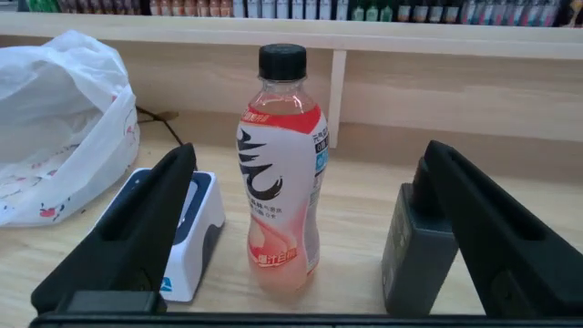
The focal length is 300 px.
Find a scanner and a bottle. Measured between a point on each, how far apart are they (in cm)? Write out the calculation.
Scanner: at (186, 231), depth ≈ 26.3 cm
Bottle: at (280, 173), depth ≈ 19.4 cm
Difference in the image plane ≈ 10.1 cm
Depth difference = 26.3 − 19.4 = 6.9 cm
Total distance = √(difference in the image plane² + depth difference²) = √(10.1² + 6.9²) = 12.2 cm
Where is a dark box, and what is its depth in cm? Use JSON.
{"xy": [414, 251], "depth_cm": 21.3}
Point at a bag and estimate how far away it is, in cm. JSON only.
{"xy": [55, 128], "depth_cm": 54.3}
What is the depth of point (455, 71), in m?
0.476
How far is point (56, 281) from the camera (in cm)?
6.4
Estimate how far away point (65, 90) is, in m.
0.510
